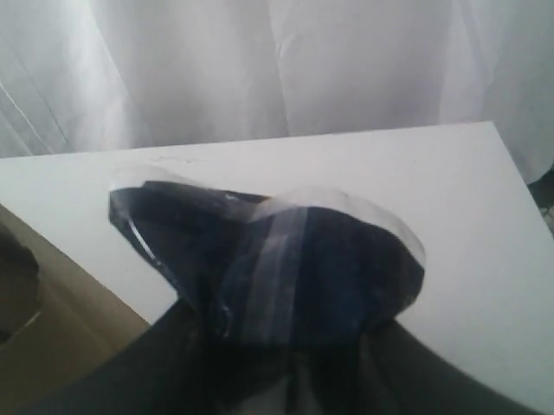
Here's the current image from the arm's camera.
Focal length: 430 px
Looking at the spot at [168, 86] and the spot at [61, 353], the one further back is the spot at [168, 86].
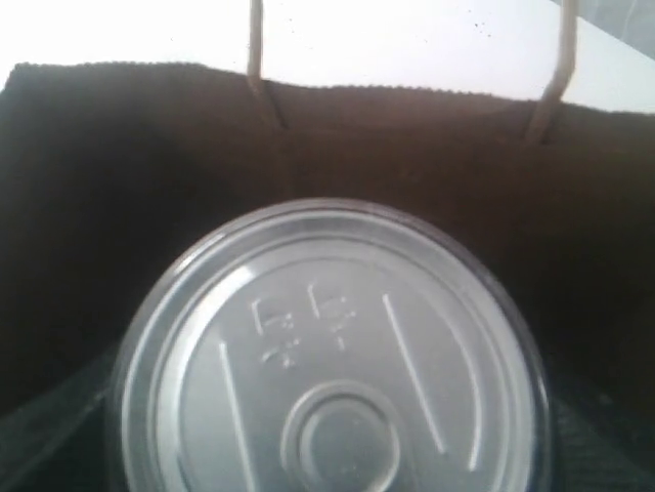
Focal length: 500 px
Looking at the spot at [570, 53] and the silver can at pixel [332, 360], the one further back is the spot at [570, 53].
